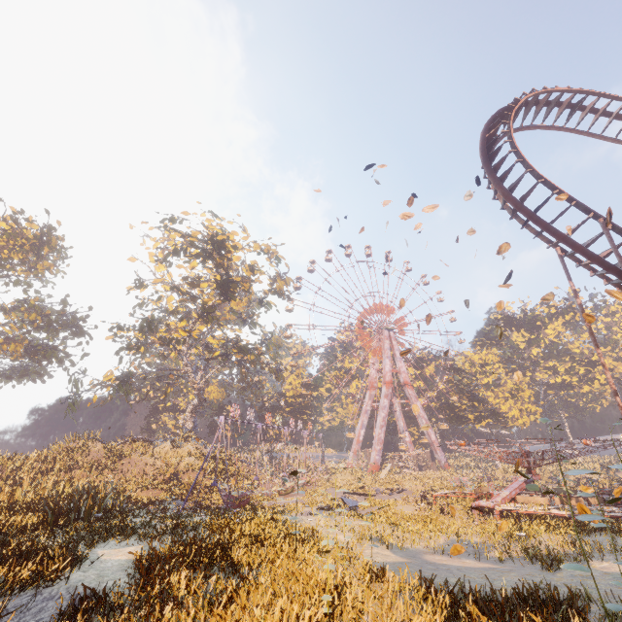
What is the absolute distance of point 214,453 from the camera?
3275 centimetres

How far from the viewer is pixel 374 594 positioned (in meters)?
6.30

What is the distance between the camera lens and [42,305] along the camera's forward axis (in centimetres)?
4591

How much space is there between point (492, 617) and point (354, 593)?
229 centimetres

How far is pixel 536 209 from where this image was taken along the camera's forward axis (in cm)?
1437

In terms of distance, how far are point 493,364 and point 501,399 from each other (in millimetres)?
6330

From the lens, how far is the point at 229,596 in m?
5.84

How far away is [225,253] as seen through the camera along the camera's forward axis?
3153cm

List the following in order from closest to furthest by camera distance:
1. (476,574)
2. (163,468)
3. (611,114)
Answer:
(476,574) < (611,114) < (163,468)

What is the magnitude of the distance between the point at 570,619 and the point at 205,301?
3317 centimetres

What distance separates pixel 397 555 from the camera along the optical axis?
965 cm

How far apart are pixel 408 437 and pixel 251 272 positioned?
162ft

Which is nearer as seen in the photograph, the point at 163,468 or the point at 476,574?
the point at 476,574

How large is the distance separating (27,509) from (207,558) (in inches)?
475

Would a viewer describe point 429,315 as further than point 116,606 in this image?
Yes

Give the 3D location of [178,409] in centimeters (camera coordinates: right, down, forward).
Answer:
(-2829, 2103, 6631)

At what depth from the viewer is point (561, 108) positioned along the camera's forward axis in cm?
1986

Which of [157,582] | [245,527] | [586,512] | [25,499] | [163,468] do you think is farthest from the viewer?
[163,468]

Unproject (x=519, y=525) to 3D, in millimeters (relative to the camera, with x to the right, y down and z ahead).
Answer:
(9625, 9895, 14359)

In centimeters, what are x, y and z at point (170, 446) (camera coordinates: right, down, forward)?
(-1524, 1471, 3375)

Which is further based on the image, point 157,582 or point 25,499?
point 25,499

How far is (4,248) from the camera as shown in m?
38.9

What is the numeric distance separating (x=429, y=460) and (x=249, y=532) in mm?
56039
